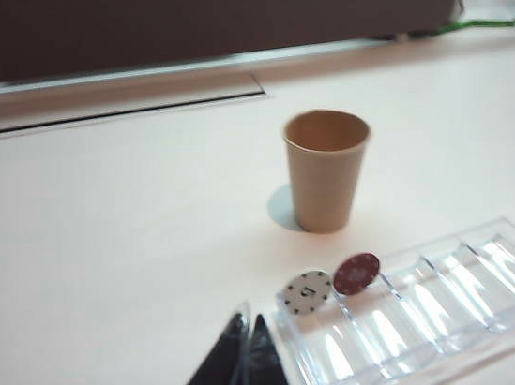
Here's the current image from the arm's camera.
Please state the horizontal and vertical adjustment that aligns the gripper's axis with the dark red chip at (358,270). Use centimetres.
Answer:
right: 5.8 centimetres / down: 13.7 centimetres
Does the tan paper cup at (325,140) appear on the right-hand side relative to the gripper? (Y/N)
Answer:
Y
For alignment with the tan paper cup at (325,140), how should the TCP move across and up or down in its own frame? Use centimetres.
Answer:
right: 4.0 centimetres / down: 9.1 centimetres
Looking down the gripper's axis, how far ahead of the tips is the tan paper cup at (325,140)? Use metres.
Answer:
0.280 metres
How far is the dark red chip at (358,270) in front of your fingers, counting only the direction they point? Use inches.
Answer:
6.5 inches
